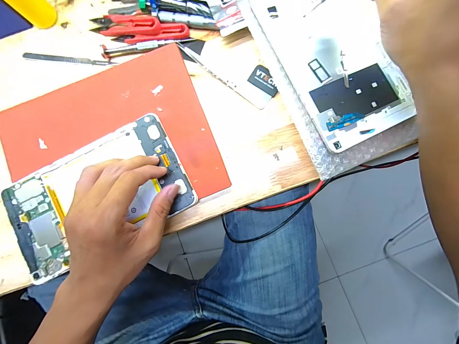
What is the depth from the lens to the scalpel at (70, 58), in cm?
27.1
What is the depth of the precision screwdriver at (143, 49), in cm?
26.2
